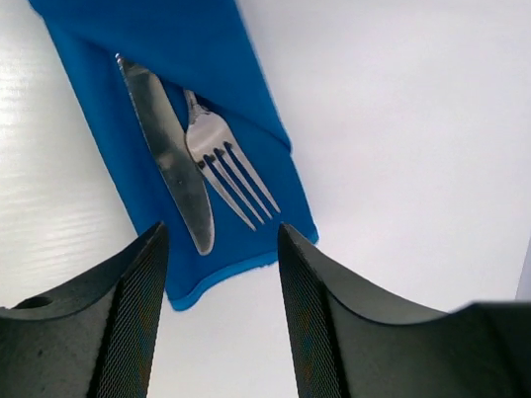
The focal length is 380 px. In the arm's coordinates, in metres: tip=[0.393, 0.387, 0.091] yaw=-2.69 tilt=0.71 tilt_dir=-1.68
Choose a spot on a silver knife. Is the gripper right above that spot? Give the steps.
Silver knife: pixel (169, 161)
Going straight down, the gripper lands at: (169, 183)
Offset right in the picture ~ 0.001 m
Offset up in the picture ~ 0.013 m
Picture right, in the arm's axes = (cos(yaw), sin(yaw)) = (cos(-2.69), sin(-2.69)) = (-0.900, -0.436)
Picture up, in the arm's axes = (-sin(yaw), cos(yaw)) = (0.436, -0.900)
Move = offset right * picture right + offset up * picture up = 0.001 * (-0.900, -0.436) + 0.013 * (0.436, -0.900) = (0.005, -0.012) m
New position = tip + move = (0.393, 0.387) + (0.005, -0.012) = (0.398, 0.375) m
Length of the move = sqrt(0.005**2 + (-0.012)**2) = 0.013 m
Lined up (within 0.02 m)? 0.013 < 0.02, so yes
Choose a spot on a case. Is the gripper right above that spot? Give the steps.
Case: pixel (157, 38)
Going straight down, the gripper lands at: (169, 183)
Offset right in the picture ~ -0.004 m
Offset up in the picture ~ 0.075 m
Picture right, in the arm's axes = (cos(yaw), sin(yaw)) = (cos(-2.69), sin(-2.69)) = (-0.900, -0.436)
Picture up, in the arm's axes = (-sin(yaw), cos(yaw)) = (0.436, -0.900)
Move = offset right * picture right + offset up * picture up = -0.004 * (-0.900, -0.436) + 0.075 * (0.436, -0.900) = (0.036, -0.066) m
New position = tip + move = (0.393, 0.387) + (0.036, -0.066) = (0.429, 0.321) m
Length of the move = sqrt(0.036**2 + (-0.066)**2) = 0.075 m
Lined up (within 0.02 m)? 0.075 >= 0.02, so no
